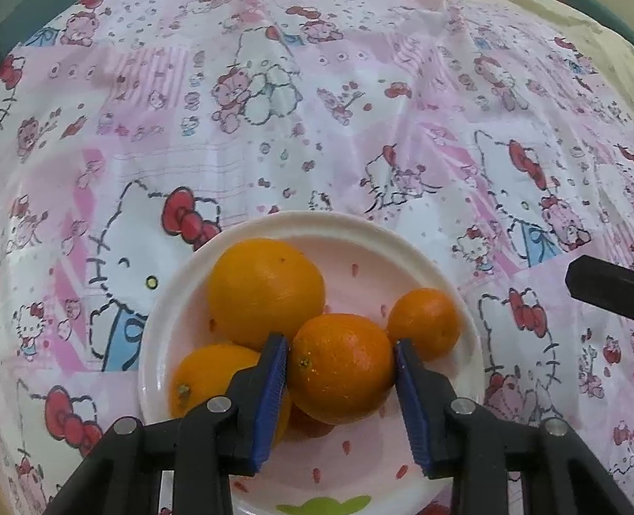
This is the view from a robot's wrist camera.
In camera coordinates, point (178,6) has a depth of 306 mm.
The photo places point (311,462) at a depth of 160 mm.
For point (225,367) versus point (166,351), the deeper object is point (166,351).
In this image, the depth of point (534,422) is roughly 172 mm.
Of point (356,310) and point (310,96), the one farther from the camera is point (310,96).
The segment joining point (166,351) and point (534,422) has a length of 251 mm.
